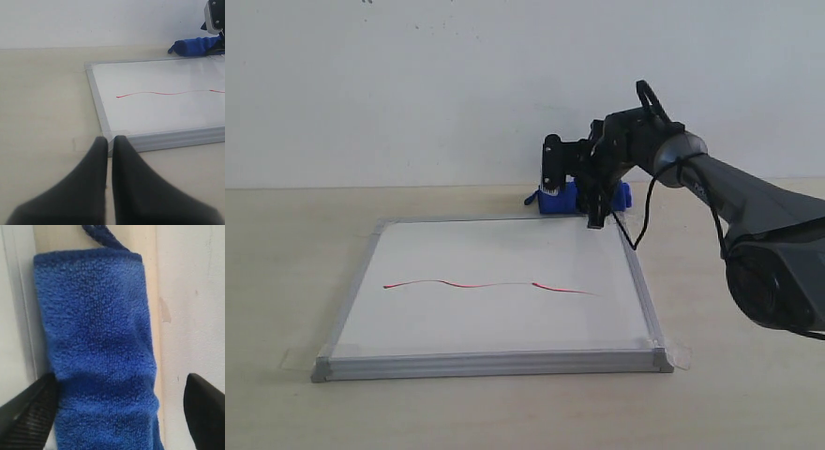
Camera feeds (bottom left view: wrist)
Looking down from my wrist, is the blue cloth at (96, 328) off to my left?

Yes.

